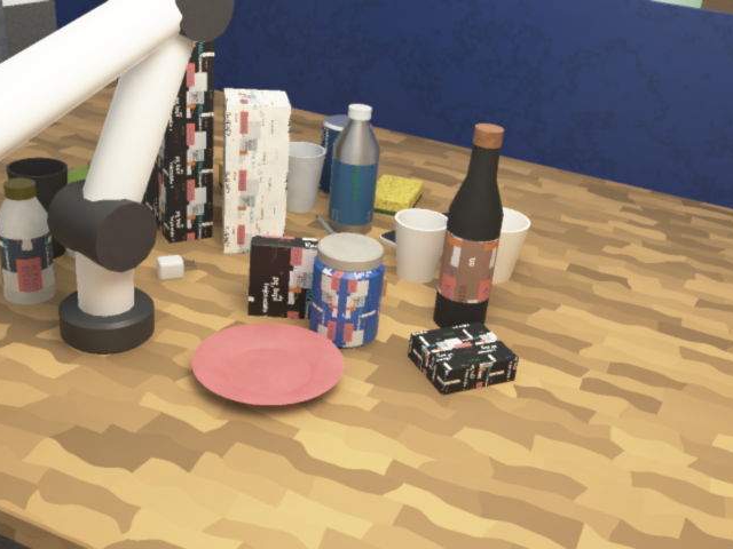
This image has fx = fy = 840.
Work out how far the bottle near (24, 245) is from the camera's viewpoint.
88.6 cm

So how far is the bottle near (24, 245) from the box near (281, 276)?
26.4 cm

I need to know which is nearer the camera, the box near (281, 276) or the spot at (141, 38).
the spot at (141, 38)

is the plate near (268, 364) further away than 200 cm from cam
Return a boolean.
false

